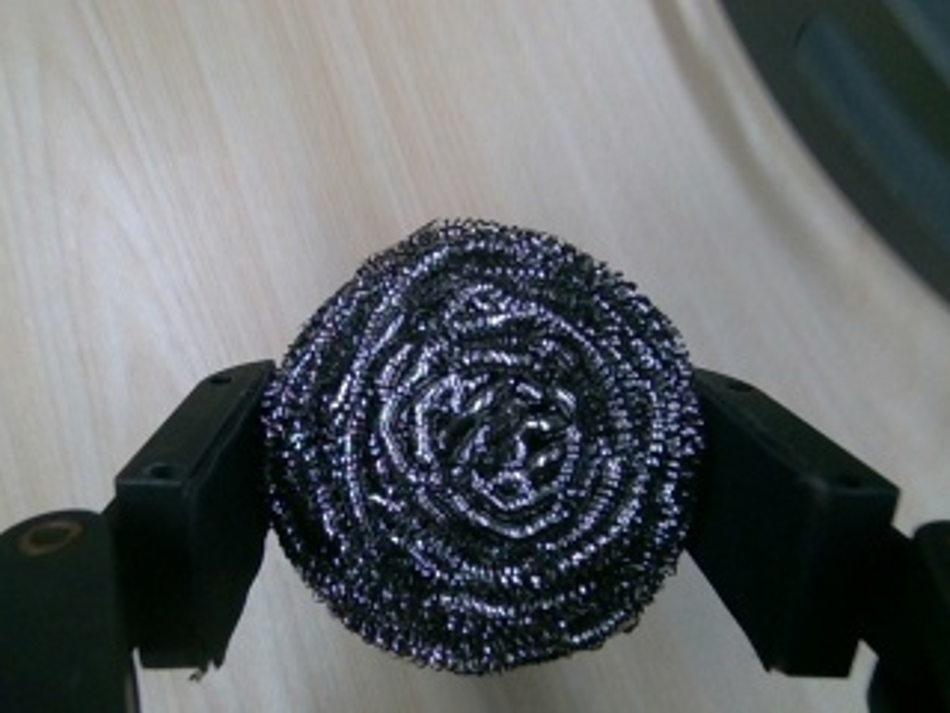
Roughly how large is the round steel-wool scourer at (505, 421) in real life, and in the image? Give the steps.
Real span: about 4.8 cm
Endpoints: (362, 637), (606, 271)
Span in the image = sqrt((606 - 362)^2 + (637 - 271)^2) = 440 px
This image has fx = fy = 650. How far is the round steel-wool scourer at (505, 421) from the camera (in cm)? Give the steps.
Depth = focal length * real span / span in the image = 650 * 4.8 / 440 = 7.1 cm
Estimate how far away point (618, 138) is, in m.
0.156
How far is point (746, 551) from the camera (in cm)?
7.3
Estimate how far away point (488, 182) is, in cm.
15.7
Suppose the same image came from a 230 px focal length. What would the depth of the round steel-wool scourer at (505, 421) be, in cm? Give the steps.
Depth = focal length * real span / span in the image = 230 * 4.8 / 440 = 2.5 cm
